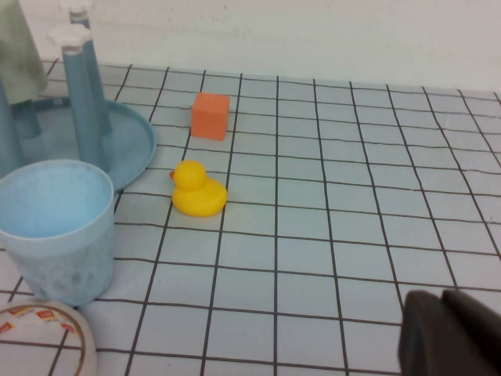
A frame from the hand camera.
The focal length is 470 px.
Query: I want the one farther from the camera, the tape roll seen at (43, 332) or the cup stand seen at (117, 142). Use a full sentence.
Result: Between the tape roll seen at (43, 332) and the cup stand seen at (117, 142), the greater distance from the camera belongs to the cup stand.
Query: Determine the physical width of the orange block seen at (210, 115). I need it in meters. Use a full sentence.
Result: The orange block seen at (210, 115) is roughly 0.035 m across.
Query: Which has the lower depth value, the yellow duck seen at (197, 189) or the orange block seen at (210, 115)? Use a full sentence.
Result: Comparing how far the yellow duck seen at (197, 189) and the orange block seen at (210, 115) are from the camera, the nearer is the yellow duck.
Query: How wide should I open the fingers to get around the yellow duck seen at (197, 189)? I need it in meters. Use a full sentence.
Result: The yellow duck seen at (197, 189) is approximately 0.050 m in width.
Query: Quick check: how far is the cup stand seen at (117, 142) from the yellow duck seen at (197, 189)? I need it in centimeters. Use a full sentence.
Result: Measured point to point, the cup stand seen at (117, 142) and the yellow duck seen at (197, 189) are 11.4 cm apart.
